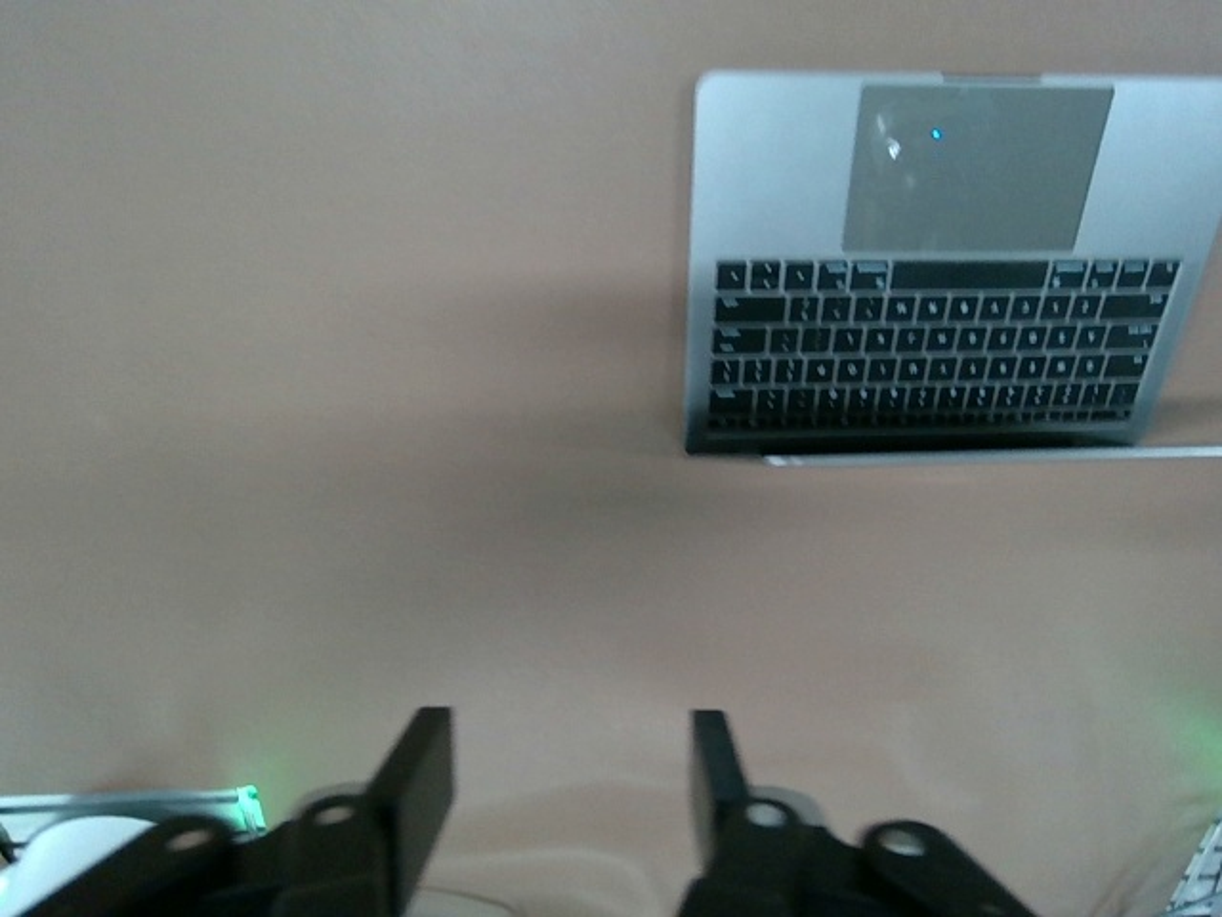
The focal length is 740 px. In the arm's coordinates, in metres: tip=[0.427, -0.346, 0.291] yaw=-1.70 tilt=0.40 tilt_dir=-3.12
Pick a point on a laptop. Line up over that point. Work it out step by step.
Laptop: pixel (944, 266)
Going straight down, the gripper lands at: (563, 338)
Offset right in the picture ≈ 0.215 m
Offset up in the picture ≈ 0.035 m
Picture right, in the arm's axes = (cos(yaw), sin(yaw)) = (cos(-1.70), sin(-1.70)) = (-0.129, -0.992)
Picture up, in the arm's axes = (-sin(yaw), cos(yaw)) = (0.992, -0.129)
Move = offset right × picture right + offset up × picture up = 0.215 × (-0.129, -0.992) + 0.035 × (0.992, -0.129) = (0.007, -0.218) m
New position = tip + move = (0.427, -0.346) + (0.007, -0.218) = (0.434, -0.564) m
Length of the move = √(0.007² + (-0.218)²) = 0.218 m
Lined up already (within 0.02 m)? 0.218 ≥ 0.02, so no
